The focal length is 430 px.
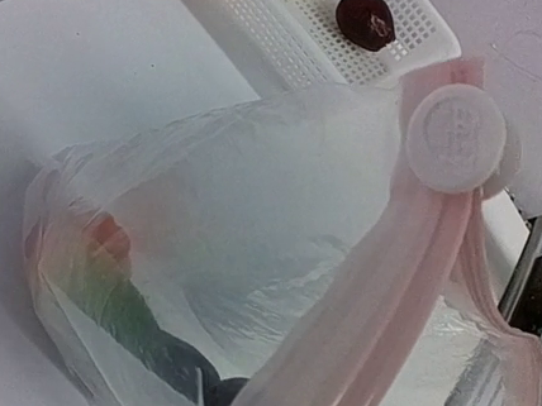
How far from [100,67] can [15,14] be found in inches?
4.86

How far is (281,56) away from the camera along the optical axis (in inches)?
18.21

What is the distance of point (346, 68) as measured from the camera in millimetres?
555

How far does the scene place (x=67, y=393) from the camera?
0.307m

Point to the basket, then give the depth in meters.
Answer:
[328, 22], 0.570 meters

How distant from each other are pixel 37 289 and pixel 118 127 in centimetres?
17.5

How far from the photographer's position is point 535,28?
20.22 inches

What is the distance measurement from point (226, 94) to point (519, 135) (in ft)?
1.609

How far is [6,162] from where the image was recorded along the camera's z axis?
340mm

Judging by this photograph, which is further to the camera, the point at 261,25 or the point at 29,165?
the point at 261,25

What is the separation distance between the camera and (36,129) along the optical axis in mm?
361

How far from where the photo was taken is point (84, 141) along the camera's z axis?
14.89 inches

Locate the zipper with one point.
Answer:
[379, 338]

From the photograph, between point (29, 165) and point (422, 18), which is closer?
point (29, 165)

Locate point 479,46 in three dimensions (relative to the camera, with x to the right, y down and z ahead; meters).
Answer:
(0.329, -0.242, 0.591)

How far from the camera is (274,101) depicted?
0.476 metres

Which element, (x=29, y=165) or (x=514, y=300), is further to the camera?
(x=514, y=300)

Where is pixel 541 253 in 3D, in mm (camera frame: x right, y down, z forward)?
(462, 80, 634)

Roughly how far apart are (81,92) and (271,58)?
0.218m
